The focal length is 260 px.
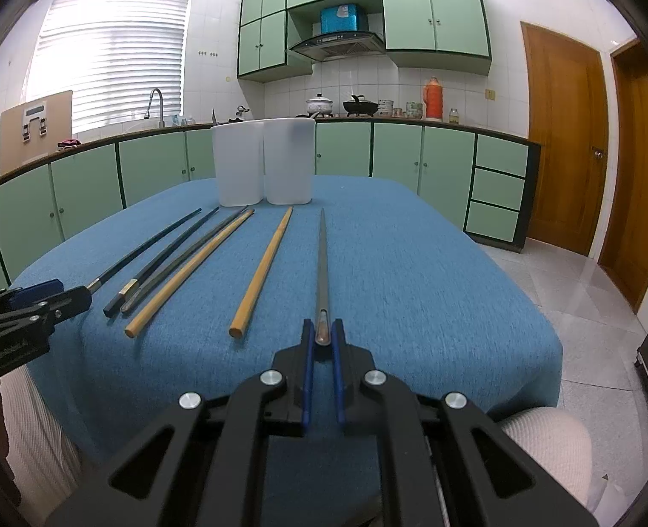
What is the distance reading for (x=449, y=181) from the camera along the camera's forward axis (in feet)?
5.027

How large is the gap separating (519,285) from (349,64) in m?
2.294

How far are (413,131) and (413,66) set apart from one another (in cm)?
82.4

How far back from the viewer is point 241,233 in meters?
0.256

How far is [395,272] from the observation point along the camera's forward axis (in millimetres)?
188

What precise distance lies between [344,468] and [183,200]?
1.526 feet

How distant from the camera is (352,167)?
72.79 inches

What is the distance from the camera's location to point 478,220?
5.024 ft

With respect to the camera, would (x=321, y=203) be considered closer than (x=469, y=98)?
Yes

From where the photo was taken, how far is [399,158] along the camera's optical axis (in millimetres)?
1645

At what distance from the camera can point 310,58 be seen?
6.497 ft

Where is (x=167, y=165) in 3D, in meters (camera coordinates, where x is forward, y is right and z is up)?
(1.327, -0.964, 0.606)

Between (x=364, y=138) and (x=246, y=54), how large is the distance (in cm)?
159.2

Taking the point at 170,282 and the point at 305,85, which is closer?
the point at 170,282

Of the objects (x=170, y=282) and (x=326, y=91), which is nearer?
(x=170, y=282)

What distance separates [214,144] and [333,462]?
0.380 metres

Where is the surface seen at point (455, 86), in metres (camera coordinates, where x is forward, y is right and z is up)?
(1.594, 1.091, 1.470)

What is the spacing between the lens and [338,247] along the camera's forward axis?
0.747ft

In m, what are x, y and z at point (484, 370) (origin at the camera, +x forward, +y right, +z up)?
(0.108, 0.083, -0.054)

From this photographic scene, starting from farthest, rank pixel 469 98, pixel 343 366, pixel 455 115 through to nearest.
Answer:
pixel 469 98 > pixel 455 115 > pixel 343 366

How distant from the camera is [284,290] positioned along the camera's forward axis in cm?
16.6

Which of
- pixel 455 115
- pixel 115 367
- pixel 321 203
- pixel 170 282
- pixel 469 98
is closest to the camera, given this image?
pixel 115 367

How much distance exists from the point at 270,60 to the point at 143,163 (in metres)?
1.537
